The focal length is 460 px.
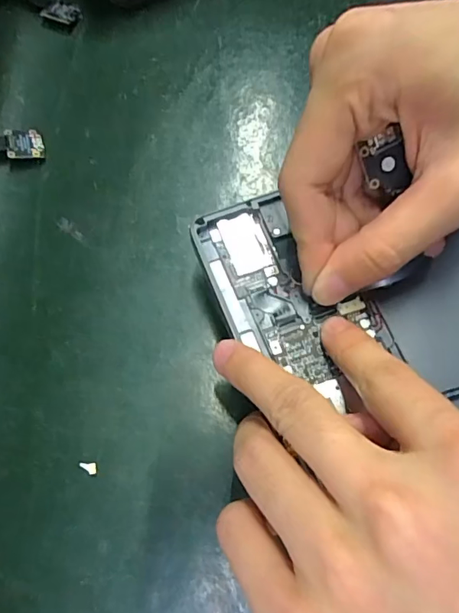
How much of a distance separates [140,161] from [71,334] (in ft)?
0.343

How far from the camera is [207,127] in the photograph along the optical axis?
0.910 feet

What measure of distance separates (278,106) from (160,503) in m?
0.223

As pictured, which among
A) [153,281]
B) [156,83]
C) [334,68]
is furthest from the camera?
[156,83]

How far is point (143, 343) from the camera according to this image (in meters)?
0.225

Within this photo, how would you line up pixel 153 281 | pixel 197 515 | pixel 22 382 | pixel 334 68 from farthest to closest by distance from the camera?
1. pixel 153 281
2. pixel 22 382
3. pixel 197 515
4. pixel 334 68

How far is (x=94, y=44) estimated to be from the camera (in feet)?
0.995

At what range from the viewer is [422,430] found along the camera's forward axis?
12.7 cm

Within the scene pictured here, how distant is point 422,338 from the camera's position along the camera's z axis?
21.7 centimetres

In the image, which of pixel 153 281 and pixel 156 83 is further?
pixel 156 83

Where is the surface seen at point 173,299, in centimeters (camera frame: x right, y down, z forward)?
(-2.8, -0.2, 23.4)

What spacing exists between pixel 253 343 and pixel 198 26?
210 millimetres

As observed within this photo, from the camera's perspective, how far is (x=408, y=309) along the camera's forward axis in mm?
224

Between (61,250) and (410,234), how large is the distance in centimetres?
16.8

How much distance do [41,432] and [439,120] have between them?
0.201 metres

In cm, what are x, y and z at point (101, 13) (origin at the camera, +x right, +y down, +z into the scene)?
(-7.8, -17.4, 31.0)

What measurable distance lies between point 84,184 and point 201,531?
189mm

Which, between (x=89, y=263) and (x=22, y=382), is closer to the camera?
(x=22, y=382)

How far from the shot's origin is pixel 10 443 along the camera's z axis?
20.3 cm

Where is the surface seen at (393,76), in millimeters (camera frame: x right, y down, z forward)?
(52, -72, 163)

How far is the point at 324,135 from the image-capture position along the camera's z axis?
0.563 feet

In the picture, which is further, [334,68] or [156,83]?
[156,83]

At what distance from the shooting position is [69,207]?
0.837 ft
